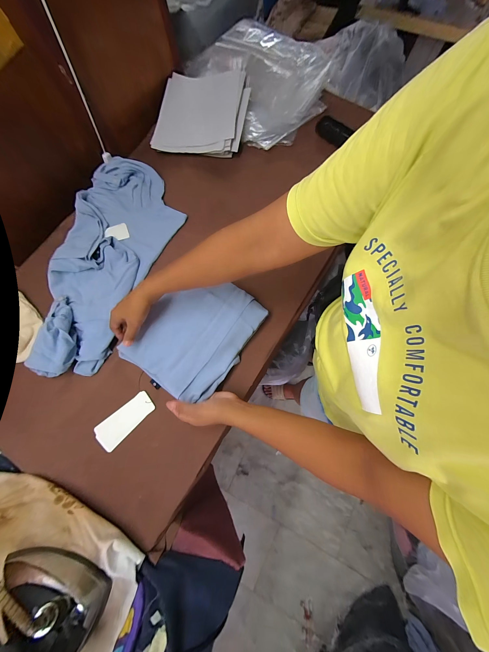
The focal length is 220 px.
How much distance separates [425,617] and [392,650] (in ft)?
0.73

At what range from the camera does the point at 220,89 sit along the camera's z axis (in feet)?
2.10

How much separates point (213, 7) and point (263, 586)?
7.668 ft

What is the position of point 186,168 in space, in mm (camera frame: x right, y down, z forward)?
(-161, -437, 599)

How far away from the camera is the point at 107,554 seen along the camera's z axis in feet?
1.18

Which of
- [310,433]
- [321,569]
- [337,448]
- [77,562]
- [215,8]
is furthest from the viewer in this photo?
[321,569]

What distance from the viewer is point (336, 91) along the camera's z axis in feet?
2.16

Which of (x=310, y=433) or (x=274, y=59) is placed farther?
(x=274, y=59)

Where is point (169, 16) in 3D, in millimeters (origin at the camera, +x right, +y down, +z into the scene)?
(-210, -865, 604)

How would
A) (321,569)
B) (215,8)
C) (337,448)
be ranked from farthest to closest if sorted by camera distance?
1. (321,569)
2. (215,8)
3. (337,448)

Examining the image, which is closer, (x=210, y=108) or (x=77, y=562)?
(x=77, y=562)

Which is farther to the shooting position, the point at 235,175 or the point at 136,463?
the point at 235,175

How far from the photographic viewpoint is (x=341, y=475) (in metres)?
0.28

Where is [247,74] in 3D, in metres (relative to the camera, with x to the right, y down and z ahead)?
(0.008, -0.711, 0.610)

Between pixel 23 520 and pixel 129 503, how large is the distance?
19.7 cm

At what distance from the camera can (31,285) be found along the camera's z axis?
0.52 metres

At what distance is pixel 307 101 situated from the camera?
0.61m

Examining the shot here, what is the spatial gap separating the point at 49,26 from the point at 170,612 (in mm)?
1025

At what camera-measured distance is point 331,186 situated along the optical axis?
207 millimetres

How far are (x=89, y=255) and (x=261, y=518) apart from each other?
1466mm

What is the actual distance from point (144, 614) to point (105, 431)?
314 mm

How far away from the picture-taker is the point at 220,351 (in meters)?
0.45

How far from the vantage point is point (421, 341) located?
185 mm
